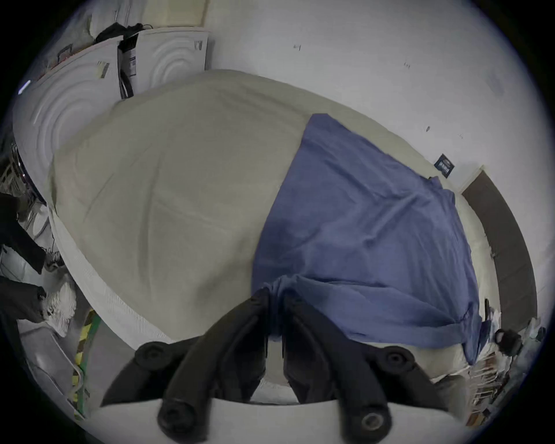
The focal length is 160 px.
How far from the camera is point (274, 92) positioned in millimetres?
497

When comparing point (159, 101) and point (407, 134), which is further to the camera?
point (407, 134)

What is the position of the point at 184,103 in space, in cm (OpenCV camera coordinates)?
(-25.4, -32.4, 32.2)

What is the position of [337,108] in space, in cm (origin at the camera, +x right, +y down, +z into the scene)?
(27.7, -53.5, 61.6)

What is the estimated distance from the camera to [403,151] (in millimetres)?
547

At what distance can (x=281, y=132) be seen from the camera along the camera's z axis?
0.964 feet

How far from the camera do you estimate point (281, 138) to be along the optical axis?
11.09 inches

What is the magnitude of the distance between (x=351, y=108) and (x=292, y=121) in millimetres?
786

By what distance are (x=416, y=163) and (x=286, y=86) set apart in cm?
75.6

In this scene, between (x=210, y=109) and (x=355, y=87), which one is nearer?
(x=210, y=109)

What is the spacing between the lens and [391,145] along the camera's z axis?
51.4 cm

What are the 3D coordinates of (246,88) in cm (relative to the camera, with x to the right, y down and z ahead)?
(-11.6, -49.8, 46.6)

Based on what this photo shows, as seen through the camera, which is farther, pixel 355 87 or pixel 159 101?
pixel 355 87

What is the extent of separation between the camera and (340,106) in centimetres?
71.5

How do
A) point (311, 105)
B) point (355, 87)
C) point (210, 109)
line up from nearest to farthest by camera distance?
point (210, 109) < point (311, 105) < point (355, 87)

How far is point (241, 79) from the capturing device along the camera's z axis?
0.58 m

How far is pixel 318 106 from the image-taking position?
506 millimetres

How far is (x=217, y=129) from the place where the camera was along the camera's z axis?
267 millimetres

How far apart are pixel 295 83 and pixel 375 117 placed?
1.815ft

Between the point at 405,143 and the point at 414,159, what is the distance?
0.973ft

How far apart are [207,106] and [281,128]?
213 mm

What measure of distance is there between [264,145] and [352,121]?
1.594ft

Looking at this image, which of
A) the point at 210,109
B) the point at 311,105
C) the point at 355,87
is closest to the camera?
the point at 210,109
